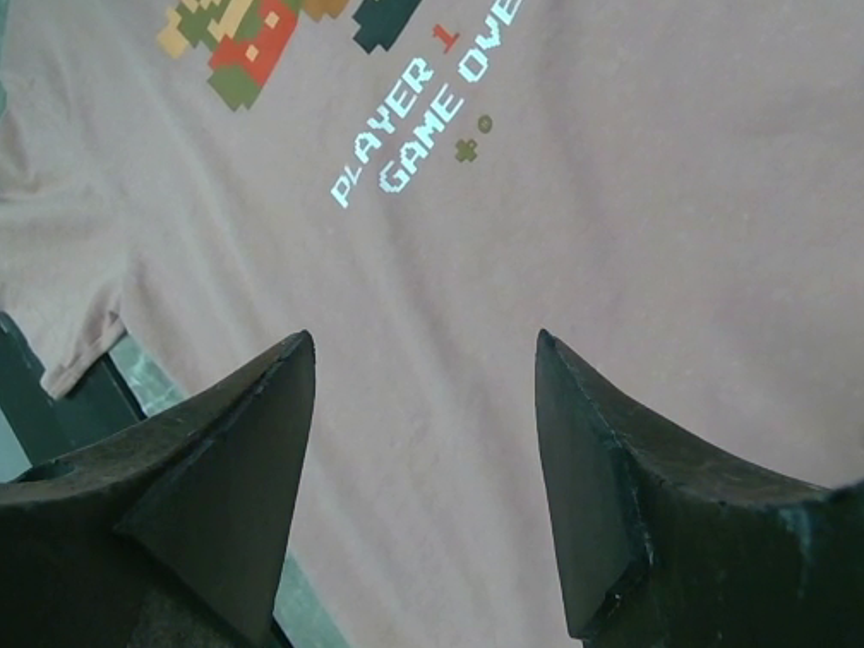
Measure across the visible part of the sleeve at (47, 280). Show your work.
Real size ≈ 21.6 cm
Opposite edges: (30, 80), (57, 396)
Size in pixels = √((57 - 30)² + (396 - 80)²) = 317 px
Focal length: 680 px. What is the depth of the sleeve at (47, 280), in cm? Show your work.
Depth = focal length · real size / size in pixels = 680 · 21.6 / 317 = 46.3 cm
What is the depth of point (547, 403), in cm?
12.4
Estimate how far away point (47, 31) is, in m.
0.446
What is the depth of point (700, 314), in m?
0.241
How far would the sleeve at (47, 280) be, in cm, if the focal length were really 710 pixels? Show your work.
Depth = focal length · real size / size in pixels = 710 · 21.6 / 317 = 48.4 cm
